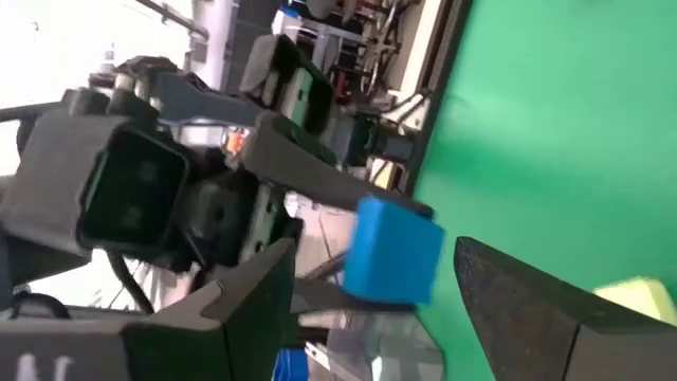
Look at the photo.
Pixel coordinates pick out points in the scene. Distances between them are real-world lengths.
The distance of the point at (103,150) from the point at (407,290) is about 12 cm.
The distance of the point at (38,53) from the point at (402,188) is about 428 cm.
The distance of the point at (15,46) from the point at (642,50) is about 460 cm.
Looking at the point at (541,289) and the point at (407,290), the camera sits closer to the point at (541,289).
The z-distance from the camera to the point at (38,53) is 326 cm.
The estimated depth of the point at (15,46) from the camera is 320 cm.
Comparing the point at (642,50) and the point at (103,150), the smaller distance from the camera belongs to the point at (103,150).
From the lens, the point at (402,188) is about 54 cm away.
